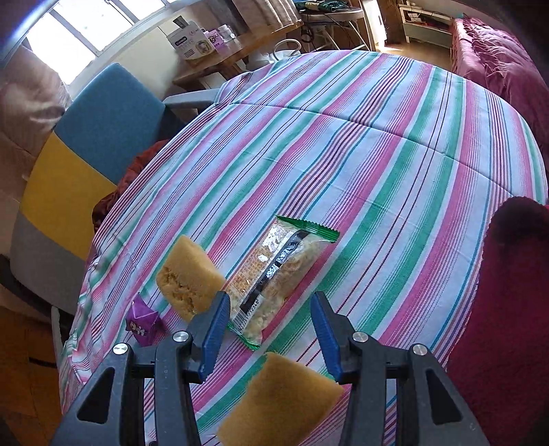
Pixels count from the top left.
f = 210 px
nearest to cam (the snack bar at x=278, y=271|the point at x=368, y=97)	snack bar at x=278, y=271
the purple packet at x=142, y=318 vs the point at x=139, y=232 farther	point at x=139, y=232
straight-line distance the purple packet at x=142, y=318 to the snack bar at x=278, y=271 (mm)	167
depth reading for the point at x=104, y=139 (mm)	553
